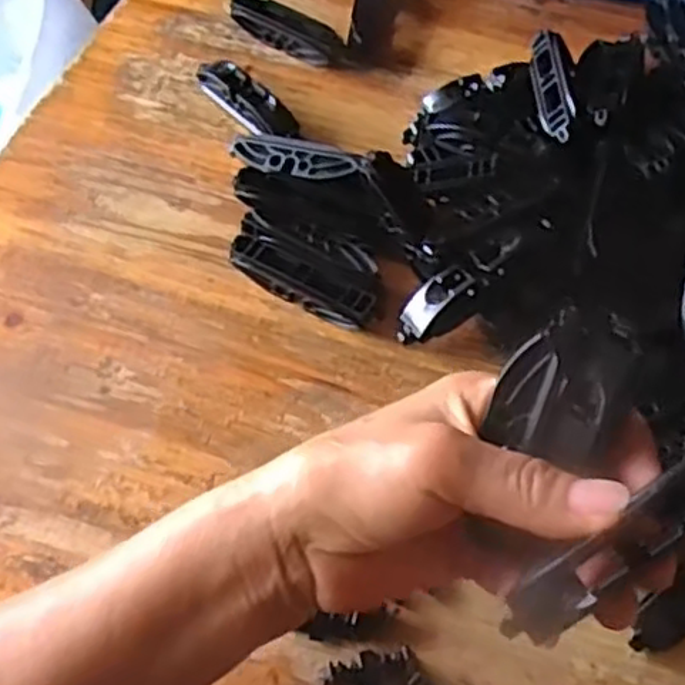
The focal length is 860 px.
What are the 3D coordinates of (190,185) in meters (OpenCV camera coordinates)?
(-0.079, -0.082, 0.456)

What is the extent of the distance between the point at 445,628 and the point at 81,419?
0.588ft

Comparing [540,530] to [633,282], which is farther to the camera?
[633,282]

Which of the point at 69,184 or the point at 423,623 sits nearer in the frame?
the point at 423,623

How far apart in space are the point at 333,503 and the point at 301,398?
0.14m

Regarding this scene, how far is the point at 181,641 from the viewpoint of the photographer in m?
0.26

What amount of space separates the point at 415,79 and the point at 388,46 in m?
0.03

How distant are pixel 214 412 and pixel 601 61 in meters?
0.28

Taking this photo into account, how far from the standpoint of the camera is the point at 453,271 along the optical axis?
1.246 feet

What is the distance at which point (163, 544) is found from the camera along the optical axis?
268mm

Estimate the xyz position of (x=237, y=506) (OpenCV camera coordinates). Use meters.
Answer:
(-0.032, 0.049, 0.264)

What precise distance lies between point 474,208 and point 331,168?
3.07 inches

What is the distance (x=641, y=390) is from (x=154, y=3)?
1.251ft

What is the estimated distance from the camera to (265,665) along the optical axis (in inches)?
12.65

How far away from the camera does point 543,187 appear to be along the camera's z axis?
399 mm

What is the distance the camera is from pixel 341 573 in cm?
26.4

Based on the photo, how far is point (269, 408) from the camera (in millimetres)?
383

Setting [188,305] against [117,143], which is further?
[117,143]

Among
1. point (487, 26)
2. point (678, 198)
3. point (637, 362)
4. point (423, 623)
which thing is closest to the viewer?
point (423, 623)

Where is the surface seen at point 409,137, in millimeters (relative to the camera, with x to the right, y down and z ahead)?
(36, -108, 453)

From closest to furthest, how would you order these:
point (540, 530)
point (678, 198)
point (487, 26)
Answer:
point (540, 530) → point (678, 198) → point (487, 26)

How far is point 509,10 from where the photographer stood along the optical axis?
0.53 m

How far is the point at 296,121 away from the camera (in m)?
0.47
